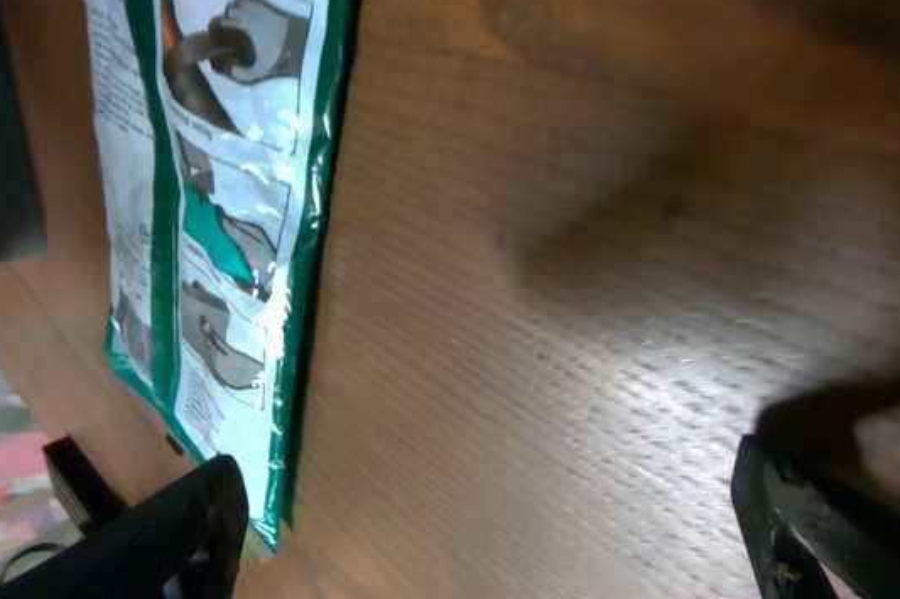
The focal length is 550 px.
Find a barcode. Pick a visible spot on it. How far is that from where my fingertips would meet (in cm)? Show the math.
Where the fingertips would meet: pixel (473, 493), depth ≈ 9.5 cm
Barcode: pixel (135, 334), depth ≈ 24.3 cm
Forward = object depth − fingertip depth = 24.3 − 9.5 = 14.8 cm
Right of the fingertips ≈ -15.1 cm
Down from the fingertips ≈ -1.6 cm
Total distance = √(forward² + right² + down²) = √(14.8² + (-15.1)² + (-1.6)²) = 21.2 cm
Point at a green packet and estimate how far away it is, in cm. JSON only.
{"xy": [215, 61], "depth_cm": 14.4}
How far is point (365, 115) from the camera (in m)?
0.14
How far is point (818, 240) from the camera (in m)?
0.08
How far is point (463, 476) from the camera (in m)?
0.15
